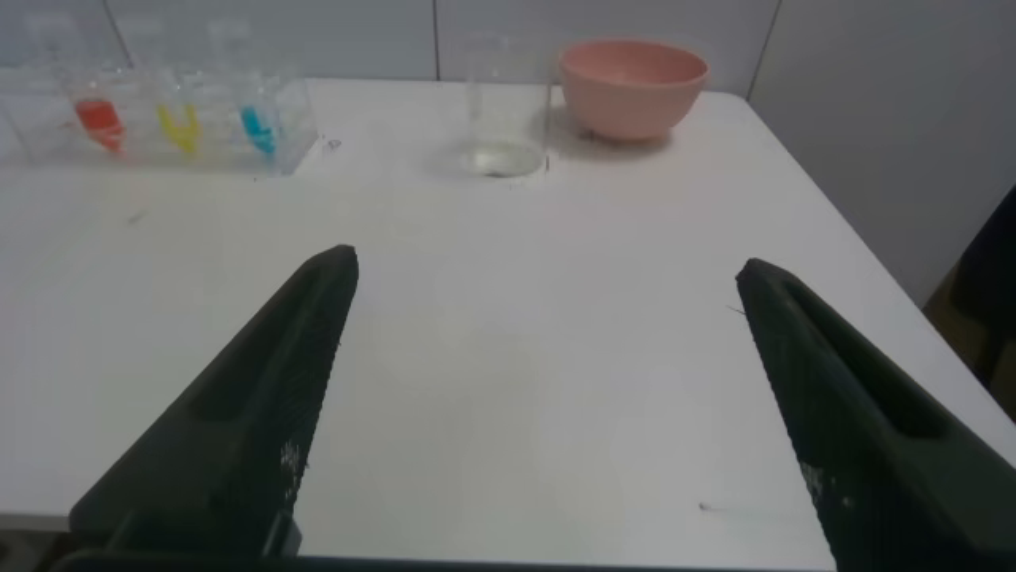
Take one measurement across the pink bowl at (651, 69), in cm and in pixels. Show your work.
Actual size: about 12.7 cm
Edges: (564, 90), (700, 90)
Size in pixels = 700 - 564 = 136 px
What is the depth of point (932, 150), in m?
0.699
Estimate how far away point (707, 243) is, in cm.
40.3
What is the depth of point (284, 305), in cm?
9.7
